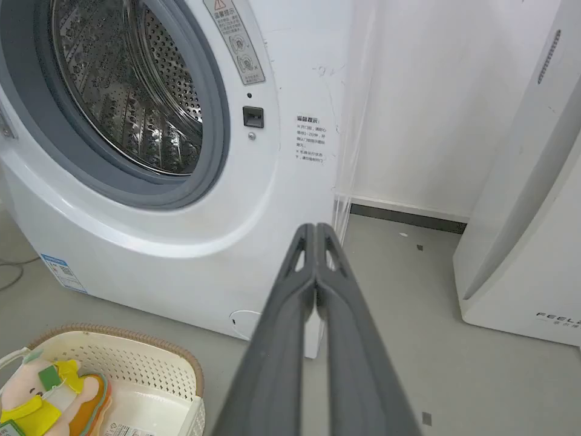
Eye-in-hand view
range to the basket at (x=154, y=364) (centimeters)	50.9
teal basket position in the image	not visible
the spot at pixel (x=98, y=133) z-depth (centimeters)	53.3
the FEELBIRD appliance observed depth (centimeters)	42.7
plush toy (x, y)	(x=42, y=393)
the spot at pixel (x=480, y=117) depth value (centimeters)	68.2
